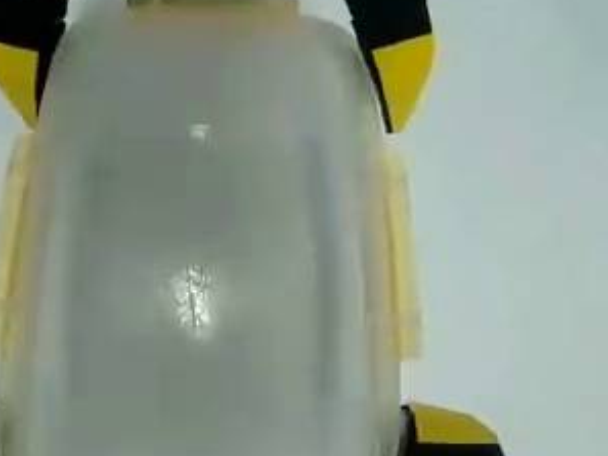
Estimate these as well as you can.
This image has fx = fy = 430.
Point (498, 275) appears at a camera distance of 21.8 cm.
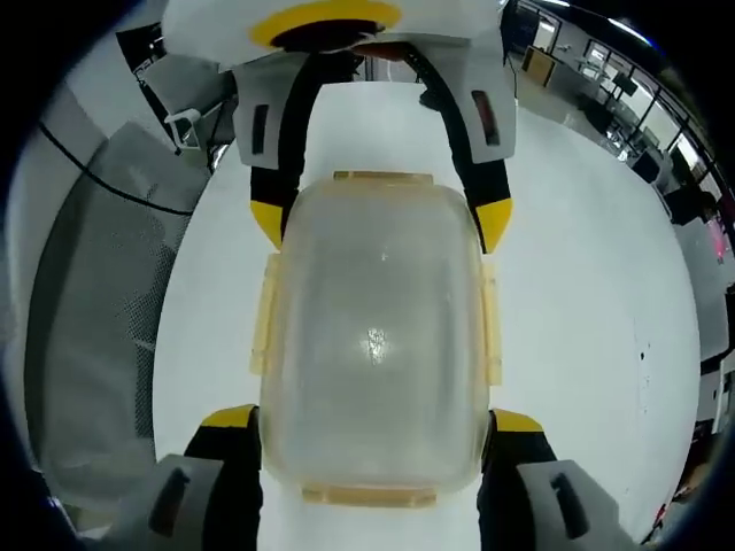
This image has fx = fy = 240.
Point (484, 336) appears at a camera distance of 11.1 cm.
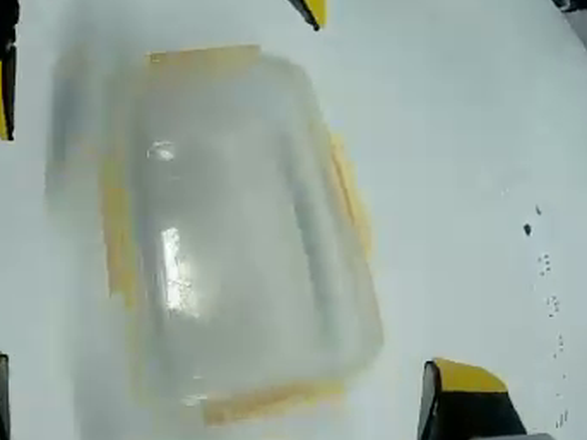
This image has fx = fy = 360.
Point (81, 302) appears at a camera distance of 19.1 cm.
